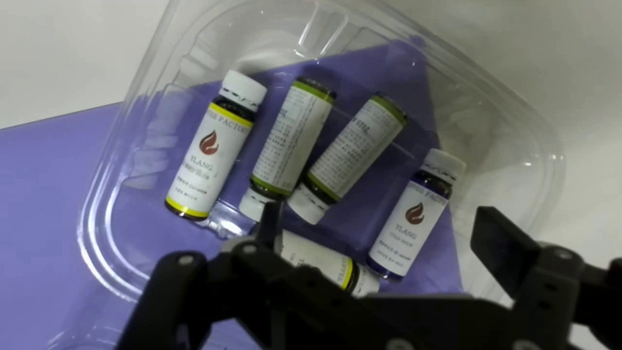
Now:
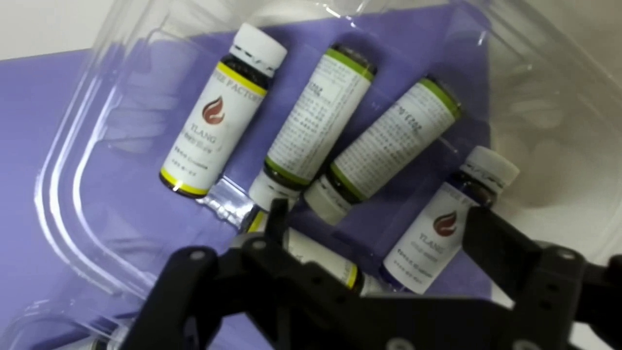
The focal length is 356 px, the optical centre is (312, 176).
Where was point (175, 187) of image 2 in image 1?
[181, 213]
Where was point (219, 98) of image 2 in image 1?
[213, 132]
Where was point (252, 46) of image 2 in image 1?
[238, 88]
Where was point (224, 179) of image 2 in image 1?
[221, 202]
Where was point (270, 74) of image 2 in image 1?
[254, 109]
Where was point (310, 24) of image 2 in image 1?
[286, 67]
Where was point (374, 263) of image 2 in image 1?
[361, 255]
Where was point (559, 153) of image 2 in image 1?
[494, 146]
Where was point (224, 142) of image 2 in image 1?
[219, 169]
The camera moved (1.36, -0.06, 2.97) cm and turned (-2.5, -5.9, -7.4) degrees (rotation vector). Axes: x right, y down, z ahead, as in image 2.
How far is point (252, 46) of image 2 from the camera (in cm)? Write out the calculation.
Same point in image 1: (238, 88)
Lens distortion: small
With the camera's turn undone = (238, 88) rotated by (2.5, 5.9, 7.4) degrees = (288, 66)
Parallax in x = 288 - 252 = 36 px
Pixels from centre = 288 - 312 = -24 px
Depth = (focal length * move right - pixels from centre * move ahead) / parallax = (356 * 1.36 - (-24) * 2.97) / 36 = (484.16 - (-71.28)) / 36 = 555.44 / 36 = 15.4 cm
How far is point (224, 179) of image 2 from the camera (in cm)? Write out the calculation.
Same point in image 1: (221, 202)
Lens distortion: small
With the camera's turn undone = (221, 202) rotated by (2.5, 5.9, 7.4) degrees = (258, 177)
Parallax in x = 258 - 224 = 34 px
Pixels from centre = 258 - 312 = -54 px
Depth = (focal length * move right - pixels from centre * move ahead) / parallax = (356 * 1.36 - (-54) * 2.97) / 34 = (484.16 - (-160.38)) / 34 = 644.54 / 34 = 19.0 cm
